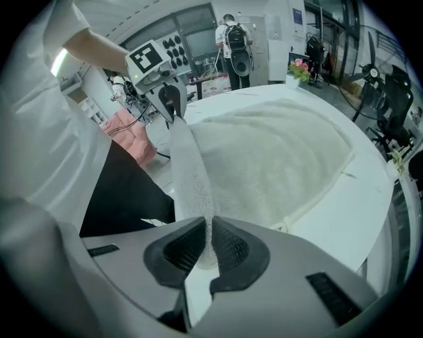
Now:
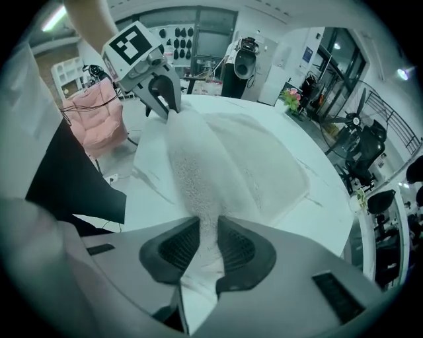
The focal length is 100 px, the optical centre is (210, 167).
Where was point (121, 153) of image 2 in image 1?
[155, 167]
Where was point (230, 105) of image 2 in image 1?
[242, 96]
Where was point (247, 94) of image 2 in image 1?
[255, 77]
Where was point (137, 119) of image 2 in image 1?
[161, 133]
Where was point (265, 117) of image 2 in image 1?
[279, 97]
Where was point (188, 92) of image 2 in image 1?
[199, 95]
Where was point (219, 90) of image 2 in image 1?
[227, 83]
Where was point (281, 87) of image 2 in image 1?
[286, 60]
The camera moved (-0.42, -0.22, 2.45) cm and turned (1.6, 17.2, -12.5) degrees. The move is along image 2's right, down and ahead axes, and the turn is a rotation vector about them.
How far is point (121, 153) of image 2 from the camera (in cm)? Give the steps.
Same point in image 1: (155, 167)
Lens distortion: too large to triangulate
Depth ≈ 104.0 cm
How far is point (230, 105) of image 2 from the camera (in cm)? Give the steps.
Same point in image 1: (242, 96)
Lens distortion: too large to triangulate
Depth ≈ 36.6 cm
